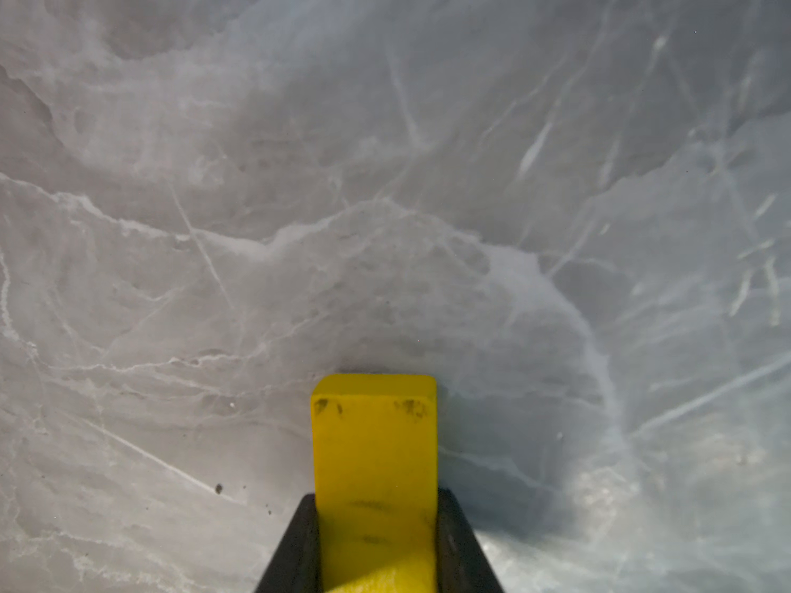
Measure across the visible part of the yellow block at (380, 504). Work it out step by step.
Physical size ~ 2.9 cm
Endpoints: (316, 504), (436, 504)
Apparent size = 436 - 316 = 120 px
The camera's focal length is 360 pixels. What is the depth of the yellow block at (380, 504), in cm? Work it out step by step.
Distance = focal length * physical size / apparent size = 360 * 2.9 / 120 = 8.7 cm
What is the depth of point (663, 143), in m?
0.073
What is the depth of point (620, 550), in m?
0.087
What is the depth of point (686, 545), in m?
0.083
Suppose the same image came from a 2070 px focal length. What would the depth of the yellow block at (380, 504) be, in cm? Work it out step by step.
Distance = focal length * physical size / apparent size = 2070 * 2.9 / 120 = 50.0 cm
